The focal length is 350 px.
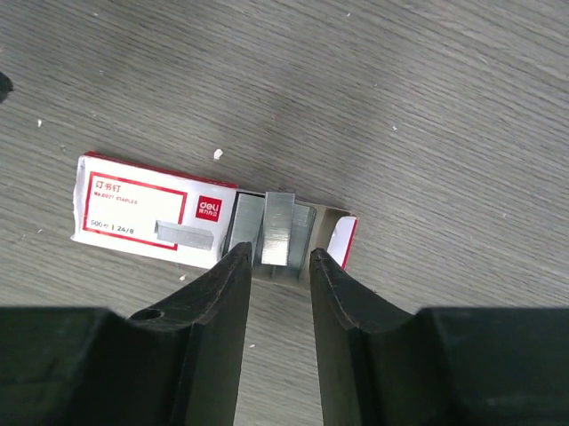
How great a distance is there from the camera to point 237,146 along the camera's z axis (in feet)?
0.52

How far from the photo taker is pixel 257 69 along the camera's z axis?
0.504ft

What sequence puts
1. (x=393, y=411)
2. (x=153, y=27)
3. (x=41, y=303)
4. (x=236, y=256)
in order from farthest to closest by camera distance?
(x=41, y=303) → (x=153, y=27) → (x=236, y=256) → (x=393, y=411)

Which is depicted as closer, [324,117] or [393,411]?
[393,411]

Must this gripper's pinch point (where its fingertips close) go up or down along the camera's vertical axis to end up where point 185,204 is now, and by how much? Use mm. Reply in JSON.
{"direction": "up", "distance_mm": 21}

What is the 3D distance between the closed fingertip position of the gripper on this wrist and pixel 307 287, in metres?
0.03

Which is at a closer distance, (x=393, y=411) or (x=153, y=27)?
(x=393, y=411)

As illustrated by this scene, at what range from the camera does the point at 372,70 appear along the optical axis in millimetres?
155

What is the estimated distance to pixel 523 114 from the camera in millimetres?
160

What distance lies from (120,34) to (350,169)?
0.12 m

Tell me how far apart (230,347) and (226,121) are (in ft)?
0.33

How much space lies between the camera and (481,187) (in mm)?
166

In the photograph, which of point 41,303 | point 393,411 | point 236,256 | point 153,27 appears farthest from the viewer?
point 41,303

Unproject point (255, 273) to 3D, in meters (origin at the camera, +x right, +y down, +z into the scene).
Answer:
(-0.014, 0.029, 0.164)

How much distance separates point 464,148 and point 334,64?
7.2 cm

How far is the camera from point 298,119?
15.8 centimetres

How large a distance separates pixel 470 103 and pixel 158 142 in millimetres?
144

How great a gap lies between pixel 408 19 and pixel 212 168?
110mm

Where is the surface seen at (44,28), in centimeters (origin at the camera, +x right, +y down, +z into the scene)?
(-10.3, -7.9, 14.8)

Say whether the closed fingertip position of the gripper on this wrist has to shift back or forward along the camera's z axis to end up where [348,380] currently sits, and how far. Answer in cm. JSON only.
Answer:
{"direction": "back", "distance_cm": 8.8}

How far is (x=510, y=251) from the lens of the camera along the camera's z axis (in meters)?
0.17

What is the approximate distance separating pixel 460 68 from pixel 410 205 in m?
0.07

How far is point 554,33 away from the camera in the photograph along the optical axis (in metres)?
0.15

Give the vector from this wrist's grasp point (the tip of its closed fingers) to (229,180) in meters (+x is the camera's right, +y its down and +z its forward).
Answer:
(-0.023, -0.033, 0.012)

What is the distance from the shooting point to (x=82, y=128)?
0.16 m

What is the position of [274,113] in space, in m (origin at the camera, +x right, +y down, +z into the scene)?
(-0.005, -0.045, 0.157)
